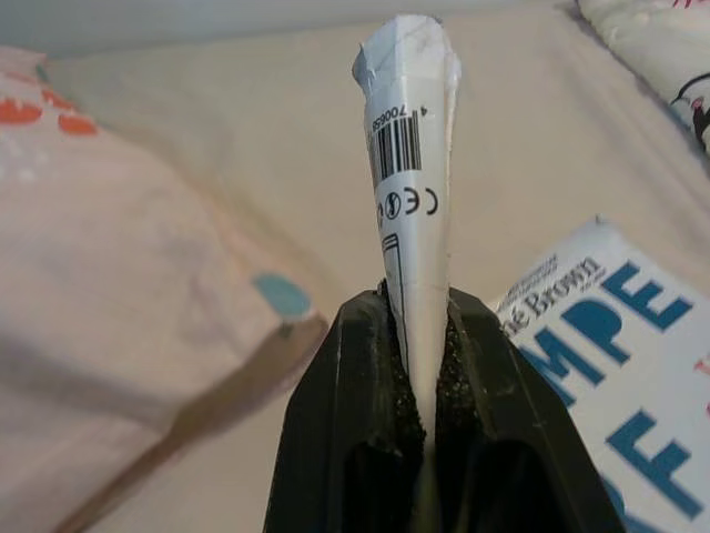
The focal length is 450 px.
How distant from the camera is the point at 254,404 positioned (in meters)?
0.235

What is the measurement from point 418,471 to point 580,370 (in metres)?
0.186

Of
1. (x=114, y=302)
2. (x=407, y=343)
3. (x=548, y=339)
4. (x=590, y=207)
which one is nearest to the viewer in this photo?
(x=407, y=343)

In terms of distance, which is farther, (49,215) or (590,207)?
(590,207)

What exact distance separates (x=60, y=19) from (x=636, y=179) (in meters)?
1.020

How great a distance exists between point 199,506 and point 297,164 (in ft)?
0.989

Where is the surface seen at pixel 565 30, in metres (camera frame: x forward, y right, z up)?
(0.611, 0.291, 0.314)

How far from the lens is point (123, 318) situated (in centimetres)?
18.4

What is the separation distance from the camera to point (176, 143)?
49.8 cm

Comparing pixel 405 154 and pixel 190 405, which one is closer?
pixel 405 154

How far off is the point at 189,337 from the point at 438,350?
145mm

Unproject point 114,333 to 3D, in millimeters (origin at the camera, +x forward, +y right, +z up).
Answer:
(182, -97, -30)

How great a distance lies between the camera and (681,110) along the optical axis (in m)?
0.388

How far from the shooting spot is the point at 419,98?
86 mm

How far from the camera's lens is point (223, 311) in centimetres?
19.3

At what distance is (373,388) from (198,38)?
3.172ft

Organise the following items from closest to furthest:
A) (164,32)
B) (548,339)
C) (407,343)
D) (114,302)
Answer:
(407,343) < (114,302) < (548,339) < (164,32)

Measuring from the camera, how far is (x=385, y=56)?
0.093 m

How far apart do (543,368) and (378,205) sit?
0.582 feet

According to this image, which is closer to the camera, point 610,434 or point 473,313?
point 473,313

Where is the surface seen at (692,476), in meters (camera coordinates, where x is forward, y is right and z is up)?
(0.177, 0.134, -0.086)

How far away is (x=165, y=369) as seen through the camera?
0.183 m

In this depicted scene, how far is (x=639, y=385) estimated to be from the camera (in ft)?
0.672
